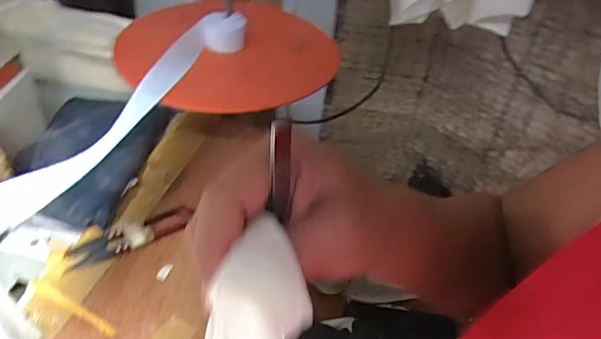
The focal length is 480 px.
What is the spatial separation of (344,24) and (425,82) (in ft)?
0.755

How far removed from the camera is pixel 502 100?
97.3 cm

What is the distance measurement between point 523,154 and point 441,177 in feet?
0.615

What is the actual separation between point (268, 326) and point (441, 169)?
38.65 inches

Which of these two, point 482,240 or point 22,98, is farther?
point 22,98

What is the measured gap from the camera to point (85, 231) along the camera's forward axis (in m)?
0.441

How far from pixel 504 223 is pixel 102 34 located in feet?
1.645

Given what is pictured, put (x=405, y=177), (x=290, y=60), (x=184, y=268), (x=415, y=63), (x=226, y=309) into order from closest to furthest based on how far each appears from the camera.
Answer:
(x=226, y=309) < (x=184, y=268) < (x=290, y=60) < (x=415, y=63) < (x=405, y=177)

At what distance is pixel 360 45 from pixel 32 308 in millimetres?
868

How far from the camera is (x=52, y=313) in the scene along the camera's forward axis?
37.5cm

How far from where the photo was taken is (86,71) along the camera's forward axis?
1.984 ft

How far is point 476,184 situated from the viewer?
3.547 feet

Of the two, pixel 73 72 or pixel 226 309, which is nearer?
pixel 226 309

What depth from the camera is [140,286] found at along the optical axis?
16.30 inches

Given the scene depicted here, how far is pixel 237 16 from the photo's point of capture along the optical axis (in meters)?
0.520

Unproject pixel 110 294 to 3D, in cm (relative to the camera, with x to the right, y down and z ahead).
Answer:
(-15.7, 10.4, 40.1)

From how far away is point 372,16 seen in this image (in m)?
1.059

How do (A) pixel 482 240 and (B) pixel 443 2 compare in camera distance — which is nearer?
(A) pixel 482 240

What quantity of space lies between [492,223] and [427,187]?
0.762 metres

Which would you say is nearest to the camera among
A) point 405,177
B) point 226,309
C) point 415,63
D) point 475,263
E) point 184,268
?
point 226,309

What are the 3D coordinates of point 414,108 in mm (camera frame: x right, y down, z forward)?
(268, -143, 1138)

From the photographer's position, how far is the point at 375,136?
117.9 centimetres

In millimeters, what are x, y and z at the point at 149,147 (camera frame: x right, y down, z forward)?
(-176, -25, 564)
